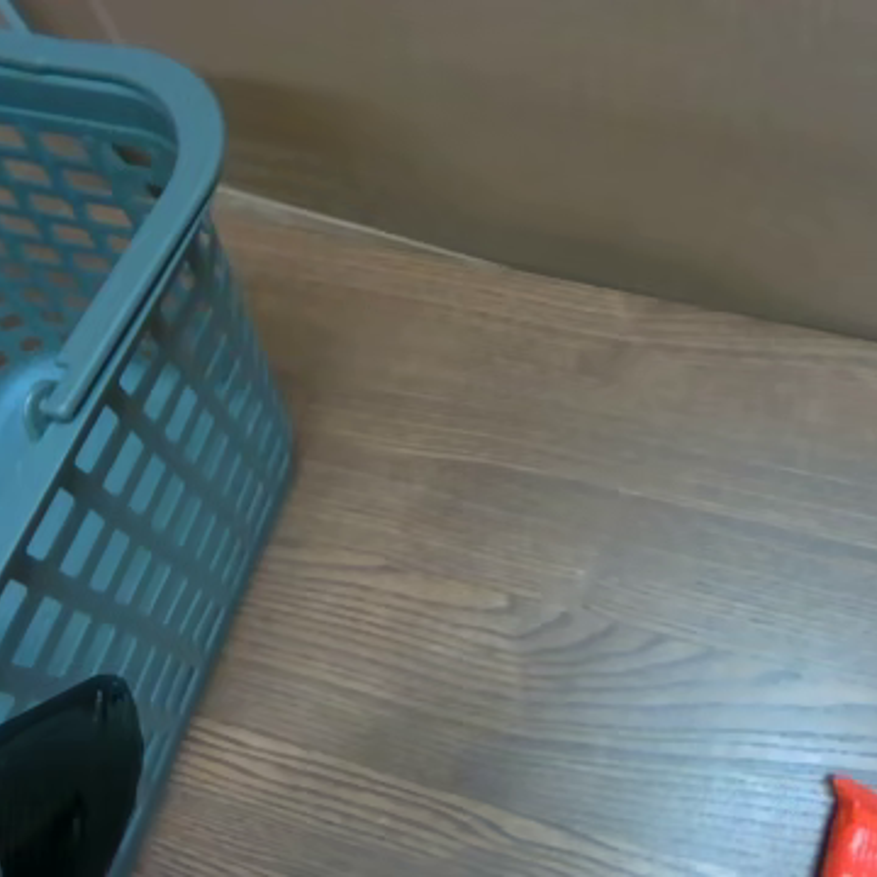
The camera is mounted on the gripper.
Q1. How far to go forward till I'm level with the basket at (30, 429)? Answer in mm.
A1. approximately 171 millimetres

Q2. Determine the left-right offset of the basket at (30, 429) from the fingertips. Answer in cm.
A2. 17.5 centimetres left

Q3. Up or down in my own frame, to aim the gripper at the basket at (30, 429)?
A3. down

